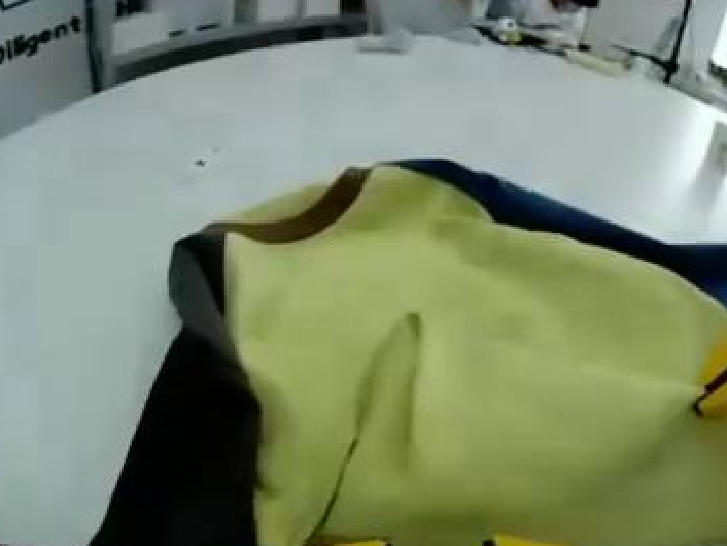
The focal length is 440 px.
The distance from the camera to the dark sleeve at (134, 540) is 12.6 cm.
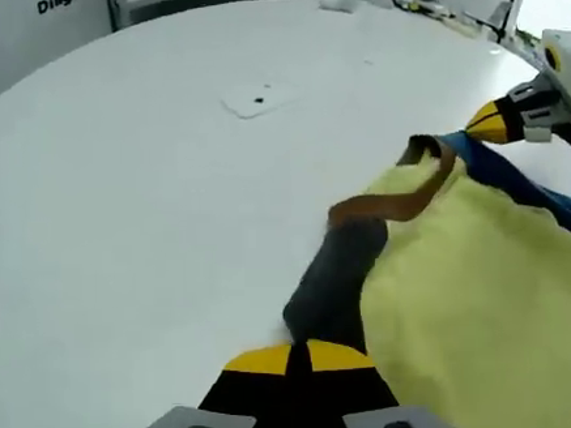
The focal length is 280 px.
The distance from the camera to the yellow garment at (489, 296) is 15.6 cm.
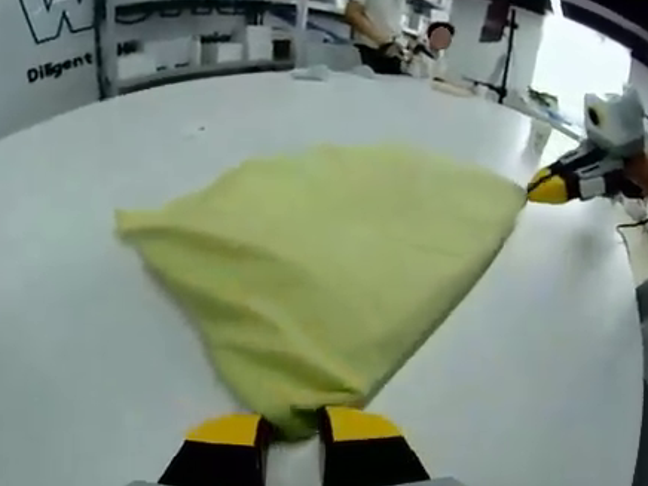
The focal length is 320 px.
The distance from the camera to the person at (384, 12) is 144.5 cm.
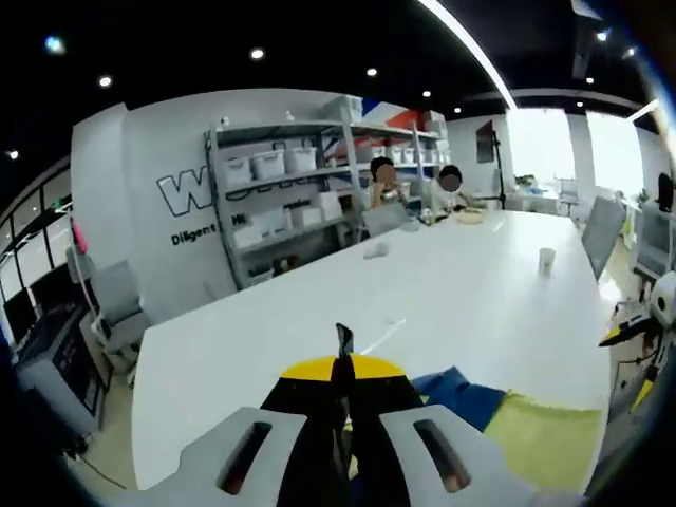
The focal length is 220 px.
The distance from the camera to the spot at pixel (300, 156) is 208.5 cm.
